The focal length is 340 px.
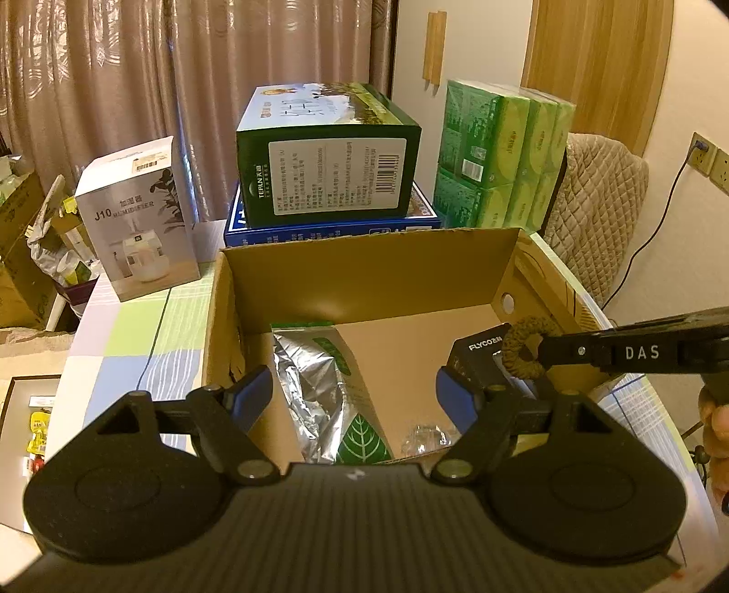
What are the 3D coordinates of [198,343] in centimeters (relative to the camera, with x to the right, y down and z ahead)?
(-18.9, 6.5, 37.5)

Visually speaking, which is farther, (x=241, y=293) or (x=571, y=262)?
(x=571, y=262)

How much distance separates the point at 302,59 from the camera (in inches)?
41.43

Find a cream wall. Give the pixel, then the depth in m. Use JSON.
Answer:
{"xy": [482, 54], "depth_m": 0.574}

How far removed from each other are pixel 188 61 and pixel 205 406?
1.338 m

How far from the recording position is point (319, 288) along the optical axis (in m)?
0.357

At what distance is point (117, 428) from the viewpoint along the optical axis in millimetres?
69

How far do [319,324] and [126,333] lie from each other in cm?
26.2

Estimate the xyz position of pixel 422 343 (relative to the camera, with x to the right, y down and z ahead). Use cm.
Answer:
(7.8, 6.4, 39.2)

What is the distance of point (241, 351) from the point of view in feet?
1.053

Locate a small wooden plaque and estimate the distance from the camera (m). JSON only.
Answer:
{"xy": [437, 48], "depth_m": 0.719}

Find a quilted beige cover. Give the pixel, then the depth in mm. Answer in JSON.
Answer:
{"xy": [592, 200], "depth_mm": 618}

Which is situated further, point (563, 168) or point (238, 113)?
point (238, 113)

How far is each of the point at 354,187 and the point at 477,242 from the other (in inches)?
6.01

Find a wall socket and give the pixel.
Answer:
[711,158]

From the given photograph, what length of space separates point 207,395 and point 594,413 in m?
0.110

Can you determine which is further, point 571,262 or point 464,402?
point 571,262

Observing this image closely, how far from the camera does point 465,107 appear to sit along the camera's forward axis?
379 millimetres

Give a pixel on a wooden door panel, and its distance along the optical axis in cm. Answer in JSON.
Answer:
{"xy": [597, 64], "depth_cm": 45.6}

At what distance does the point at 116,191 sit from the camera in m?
0.313

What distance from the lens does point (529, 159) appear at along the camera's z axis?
43.6cm

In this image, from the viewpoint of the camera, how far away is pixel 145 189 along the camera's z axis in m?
0.331
